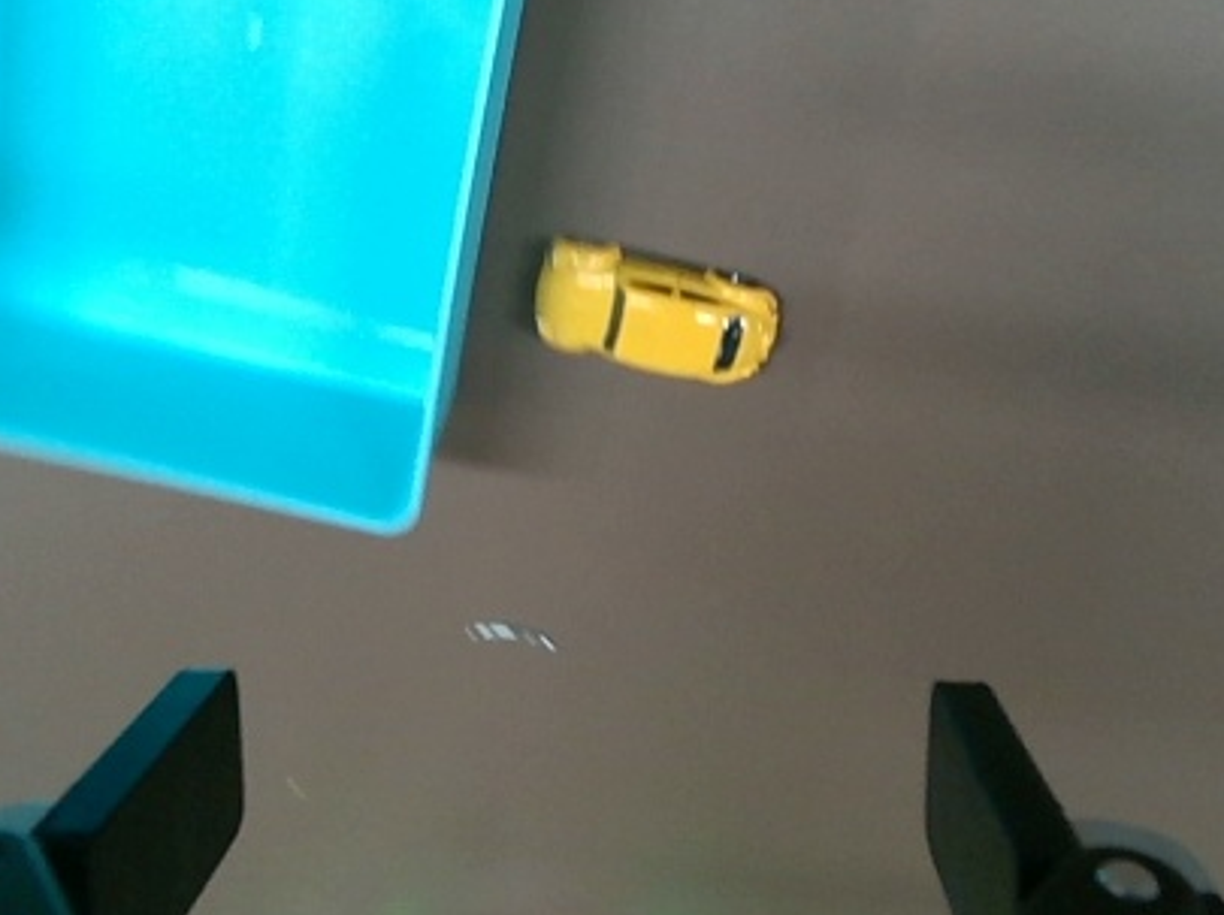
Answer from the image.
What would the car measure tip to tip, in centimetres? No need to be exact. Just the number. 11
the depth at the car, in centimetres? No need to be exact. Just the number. 50
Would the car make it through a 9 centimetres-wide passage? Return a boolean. True
